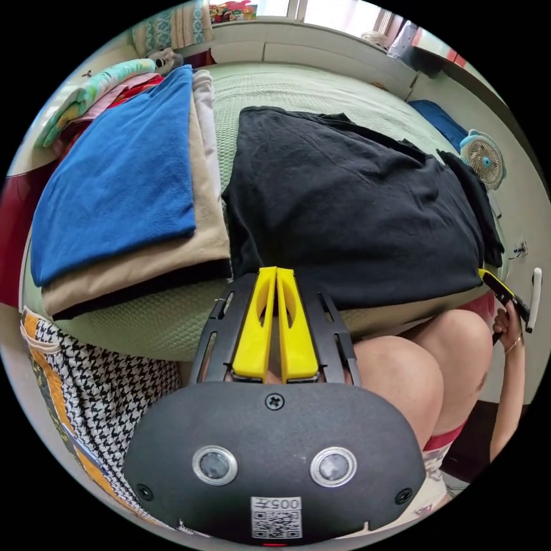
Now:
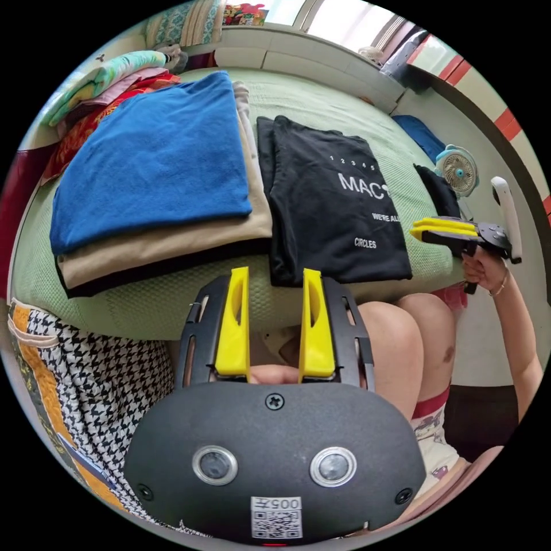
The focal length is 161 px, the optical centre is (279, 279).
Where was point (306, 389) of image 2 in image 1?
on the gripper
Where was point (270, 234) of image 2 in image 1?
[221, 254]
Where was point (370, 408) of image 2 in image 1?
on the gripper
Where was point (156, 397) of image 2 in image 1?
[156, 398]
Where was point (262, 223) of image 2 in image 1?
[206, 242]
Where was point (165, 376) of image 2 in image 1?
[167, 378]
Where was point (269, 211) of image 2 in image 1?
[223, 222]
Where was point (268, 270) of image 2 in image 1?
hidden
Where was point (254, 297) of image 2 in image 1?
hidden
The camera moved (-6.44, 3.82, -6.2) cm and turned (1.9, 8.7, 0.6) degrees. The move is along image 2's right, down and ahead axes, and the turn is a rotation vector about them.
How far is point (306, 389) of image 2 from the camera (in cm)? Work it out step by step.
Match in image 1: it moves with the camera, so can't triangulate
Depth by eye ≈ 5.0 cm
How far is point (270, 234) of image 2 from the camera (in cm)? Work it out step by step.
Match in image 1: (221, 254)
Lens distortion: small
With the camera's turn undone = (221, 254) rotated by (-1.9, -8.7, -0.6) degrees = (192, 259)
Disparity in x = 192 − 270 = -78 px
Pixels from centre = 192 − 279 = -87 px
Depth = (focal length × move right − pixels from centre × move ahead) ÷ disparity = (161 × (-6.44) − (-87) × (-6.2)) ÷ (-78) = (-1036.84 − 539.4) ÷ (-78) = -1576.24 ÷ (-78) = 20.2 cm
